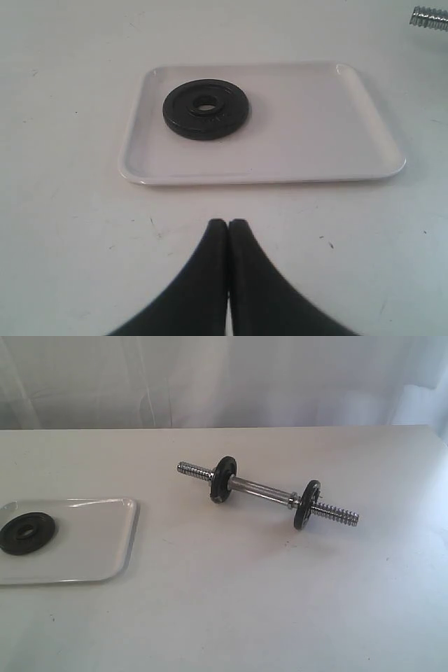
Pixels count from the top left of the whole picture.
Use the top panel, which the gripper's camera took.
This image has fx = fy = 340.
left or right from the fingertips to the black plate @ [206, 109]	left
forward gap from the fingertips along the tool axis to the white tray @ [308, 133]	230 mm
